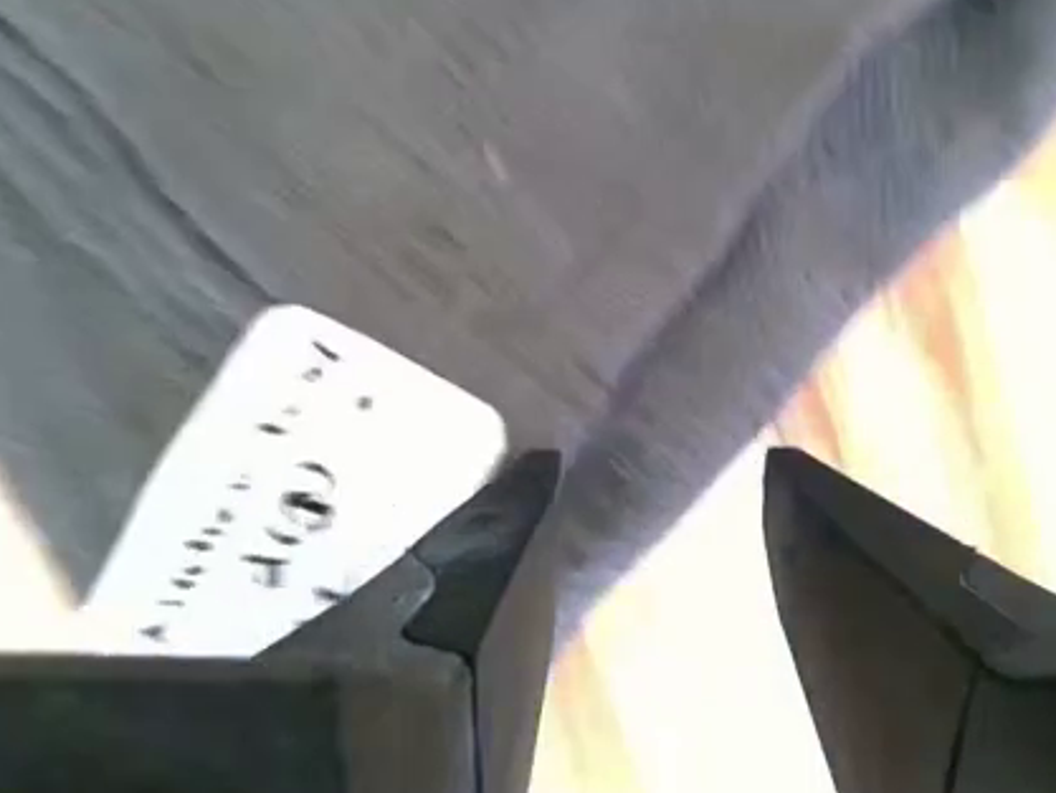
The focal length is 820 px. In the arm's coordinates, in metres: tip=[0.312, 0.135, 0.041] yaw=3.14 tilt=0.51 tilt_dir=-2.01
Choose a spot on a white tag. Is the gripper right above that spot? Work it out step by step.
White tag: at (333, 449)
Going straight down, the gripper lands at: (606, 479)
Error right in the image ≈ -0.046 m
Error up in the image ≈ 0.005 m
Image right, in the arm's axes = (cos(yaw), sin(yaw)) = (cos(3.14), sin(3.14)) = (-1.000, 0.002)
Image up, in the arm's axes = (-sin(yaw), cos(yaw)) = (-0.002, -1.000)
Move = error right × image right + error up × image up = -0.046 × (-1.000, 0.002) + 0.005 × (-0.002, -1.000) = (0.046, -0.005) m
Goal = tip + move = (0.312, 0.135) + (0.046, -0.005) = (0.358, 0.130) m
Distance to move = √(0.046² + (-0.005)²) = 0.046 m
Lined up (within 0.02 m)? 0.046 ≥ 0.02, so no
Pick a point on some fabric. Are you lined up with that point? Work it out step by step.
Fabric: at (558, 133)
Going straight down, the gripper lands at: (606, 479)
Error right in the image ≈ -0.008 m
Error up in the image ≈ 0.064 m
Image right, in the arm's axes = (cos(yaw), sin(yaw)) = (cos(3.14), sin(3.14)) = (-1.000, 0.002)
Image up, in the arm's axes = (-sin(yaw), cos(yaw)) = (-0.002, -1.000)
Move = error right × image right + error up × image up = -0.008 × (-1.000, 0.002) + 0.064 × (-0.002, -1.000) = (0.008, -0.064) m
Goal = tip + move = (0.312, 0.135) + (0.008, -0.064) = (0.320, 0.071) m
Distance to move = √(0.008² + (-0.064)²) = 0.064 m
Lined up (within 0.02 m)? 0.064 ≥ 0.02, so no
